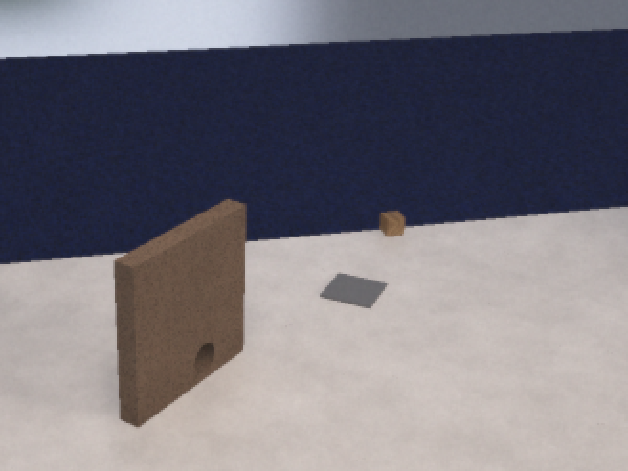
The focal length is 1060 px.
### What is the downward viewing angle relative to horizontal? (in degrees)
25°

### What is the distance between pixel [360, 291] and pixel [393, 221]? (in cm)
16.8 centimeters

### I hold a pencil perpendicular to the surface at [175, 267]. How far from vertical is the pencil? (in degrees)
90°

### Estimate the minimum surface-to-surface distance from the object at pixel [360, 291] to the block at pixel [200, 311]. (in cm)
14.7 centimeters

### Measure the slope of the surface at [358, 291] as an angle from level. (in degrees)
1°

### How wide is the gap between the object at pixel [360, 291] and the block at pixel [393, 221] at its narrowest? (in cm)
12.8 centimeters

